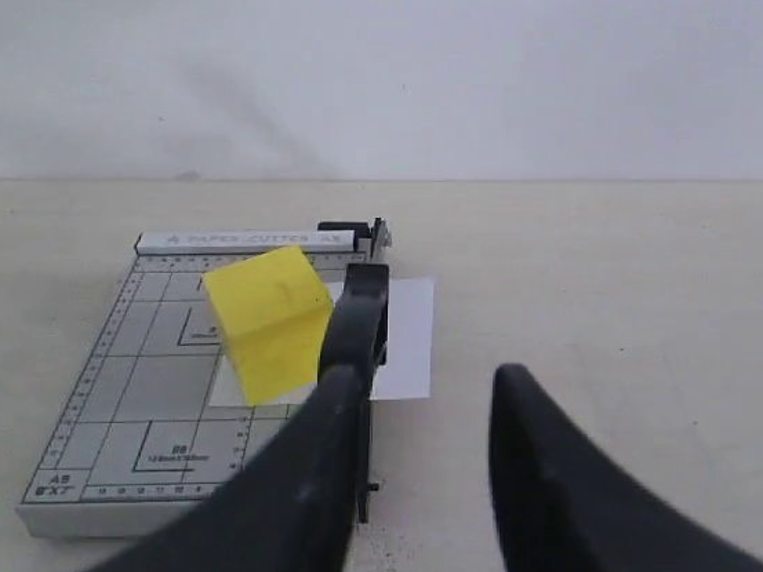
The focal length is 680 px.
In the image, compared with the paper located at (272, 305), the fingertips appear lower.
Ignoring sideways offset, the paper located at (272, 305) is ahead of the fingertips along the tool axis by 0.245 meters.
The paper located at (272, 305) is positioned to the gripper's left.
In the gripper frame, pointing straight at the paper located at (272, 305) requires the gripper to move down.
